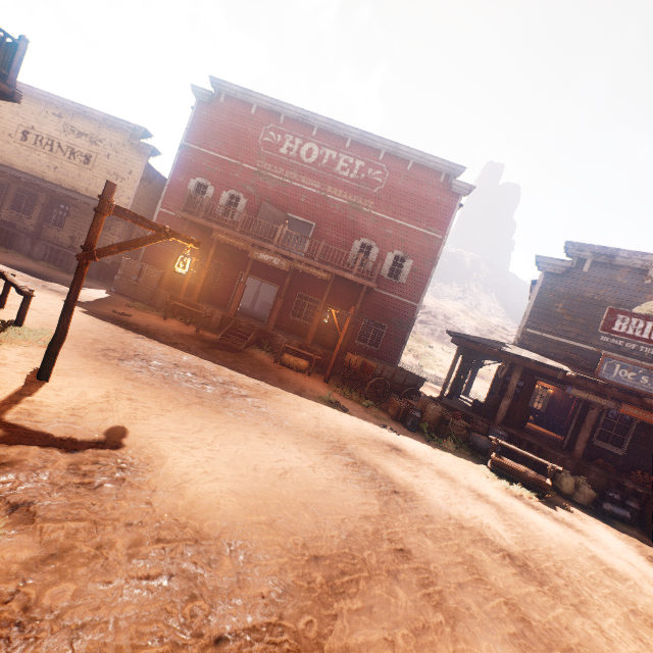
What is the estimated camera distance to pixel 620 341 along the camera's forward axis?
12.2 metres

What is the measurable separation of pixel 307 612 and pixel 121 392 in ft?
15.8

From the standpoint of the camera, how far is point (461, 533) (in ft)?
18.0

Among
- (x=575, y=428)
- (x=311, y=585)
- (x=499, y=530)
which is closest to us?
(x=311, y=585)

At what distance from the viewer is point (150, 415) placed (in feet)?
17.9

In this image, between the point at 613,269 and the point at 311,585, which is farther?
the point at 613,269

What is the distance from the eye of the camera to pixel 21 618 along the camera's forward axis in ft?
7.13

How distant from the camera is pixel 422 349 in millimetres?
41969

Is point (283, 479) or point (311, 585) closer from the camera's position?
point (311, 585)

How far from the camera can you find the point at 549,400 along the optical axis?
19406 mm

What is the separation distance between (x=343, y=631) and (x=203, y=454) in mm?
2913

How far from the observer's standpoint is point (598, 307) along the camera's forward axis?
41.8 feet

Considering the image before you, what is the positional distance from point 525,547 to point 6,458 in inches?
306

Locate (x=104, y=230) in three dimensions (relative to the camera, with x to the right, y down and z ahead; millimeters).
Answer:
(-12787, -5556, 18812)

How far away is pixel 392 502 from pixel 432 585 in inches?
65.8

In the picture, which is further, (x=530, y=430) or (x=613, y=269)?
(x=530, y=430)

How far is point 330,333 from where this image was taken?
56.6ft

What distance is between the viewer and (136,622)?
2400 mm

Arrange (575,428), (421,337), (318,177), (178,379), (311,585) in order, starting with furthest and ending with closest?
1. (421,337)
2. (318,177)
3. (575,428)
4. (178,379)
5. (311,585)

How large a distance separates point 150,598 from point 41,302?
10.4 meters

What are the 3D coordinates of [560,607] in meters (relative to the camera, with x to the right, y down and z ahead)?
(3.21, 3.85, 4.47)

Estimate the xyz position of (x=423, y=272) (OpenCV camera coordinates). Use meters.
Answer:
(5.47, -3.01, 18.34)

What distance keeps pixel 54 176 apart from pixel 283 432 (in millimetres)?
21939
